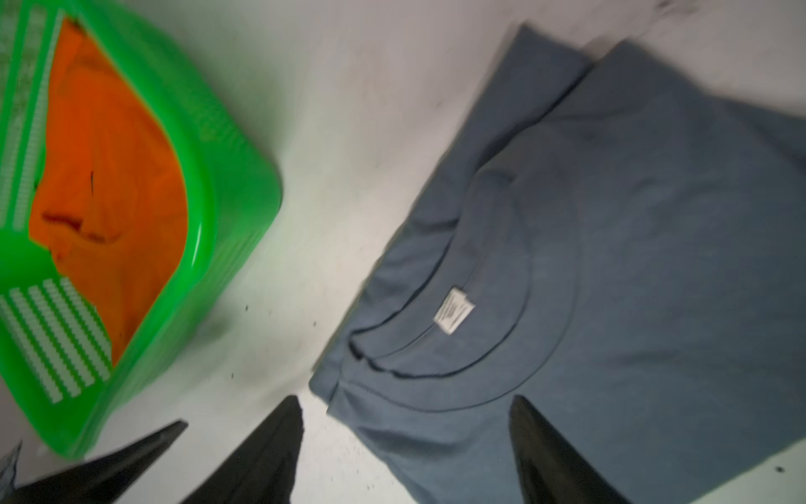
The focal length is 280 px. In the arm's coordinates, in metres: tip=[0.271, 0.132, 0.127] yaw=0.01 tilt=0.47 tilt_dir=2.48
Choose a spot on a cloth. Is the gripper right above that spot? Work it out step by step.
Cloth: at (608, 211)
Where the gripper would land: (461, 303)
Gap right in the image ~ 0.078 m
Gap up in the image ~ 0.059 m
Image right, in the arm's axes = (cos(yaw), sin(yaw)) = (cos(0.01), sin(0.01)) = (1.000, 0.010)
Image up, in the arm's axes = (-sin(yaw), cos(yaw)) = (-0.010, 1.000)
Move = gap right * image right + gap up * image up = 0.078 * (1.000, 0.010) + 0.059 * (-0.010, 1.000) = (0.077, 0.060) m
New position = tip + move = (0.271, 0.132) + (0.077, 0.060) = (0.348, 0.192) m
Distance to move = sqrt(0.077**2 + 0.060**2) = 0.098 m
Lined up (within 0.02 m)? 0.098 >= 0.02, so no
